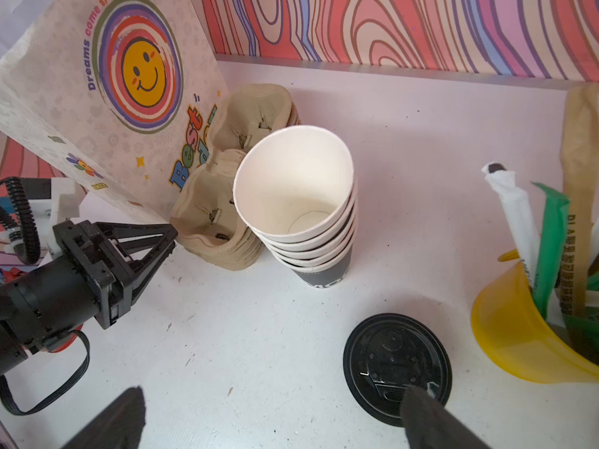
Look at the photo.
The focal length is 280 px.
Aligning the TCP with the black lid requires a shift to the right.
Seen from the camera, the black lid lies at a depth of 27.2 centimeters.
